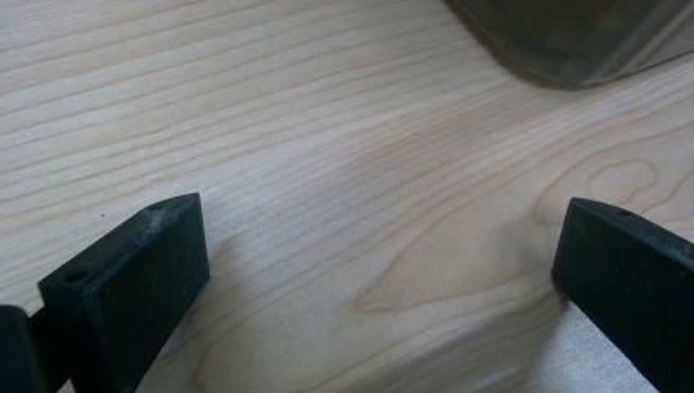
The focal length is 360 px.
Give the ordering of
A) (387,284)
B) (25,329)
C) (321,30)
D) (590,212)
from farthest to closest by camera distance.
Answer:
(321,30)
(387,284)
(590,212)
(25,329)

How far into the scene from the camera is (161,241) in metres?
0.069

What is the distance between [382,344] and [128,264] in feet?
0.196

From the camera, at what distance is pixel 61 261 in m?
0.097

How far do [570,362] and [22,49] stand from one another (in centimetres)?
20.3

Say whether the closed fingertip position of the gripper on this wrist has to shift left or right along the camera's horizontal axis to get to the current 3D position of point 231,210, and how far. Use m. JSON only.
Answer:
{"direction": "left", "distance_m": 0.043}

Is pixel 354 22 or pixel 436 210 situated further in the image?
pixel 354 22

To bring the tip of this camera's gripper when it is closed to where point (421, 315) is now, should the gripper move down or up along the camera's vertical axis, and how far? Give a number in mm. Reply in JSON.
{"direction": "down", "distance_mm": 23}

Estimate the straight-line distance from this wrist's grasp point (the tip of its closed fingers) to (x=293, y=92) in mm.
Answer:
52

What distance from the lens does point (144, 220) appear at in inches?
2.84

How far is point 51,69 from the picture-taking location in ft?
0.415

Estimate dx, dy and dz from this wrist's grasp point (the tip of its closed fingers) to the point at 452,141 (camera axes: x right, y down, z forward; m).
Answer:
(0.024, -0.025, 0.000)

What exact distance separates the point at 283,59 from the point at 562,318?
11.9 centimetres

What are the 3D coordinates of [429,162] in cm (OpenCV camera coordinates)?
(2.6, -1.1, 11.1)

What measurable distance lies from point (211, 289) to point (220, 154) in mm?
42

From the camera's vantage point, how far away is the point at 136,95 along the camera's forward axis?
121mm

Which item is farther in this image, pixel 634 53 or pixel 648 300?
pixel 634 53

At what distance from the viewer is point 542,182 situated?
0.353 feet

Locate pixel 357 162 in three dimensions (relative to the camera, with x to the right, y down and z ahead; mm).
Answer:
(3, -11, 110)

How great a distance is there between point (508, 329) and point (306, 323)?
0.051 m

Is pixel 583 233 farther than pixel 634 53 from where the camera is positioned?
No

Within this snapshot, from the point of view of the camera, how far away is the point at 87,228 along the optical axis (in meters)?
0.101

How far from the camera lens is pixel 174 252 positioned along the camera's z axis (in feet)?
0.240

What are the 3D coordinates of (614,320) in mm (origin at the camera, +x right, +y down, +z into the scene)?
(51, 24, 68)

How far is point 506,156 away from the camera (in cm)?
11.2

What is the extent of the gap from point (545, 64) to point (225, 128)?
0.358ft

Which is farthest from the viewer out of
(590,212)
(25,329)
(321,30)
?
(321,30)
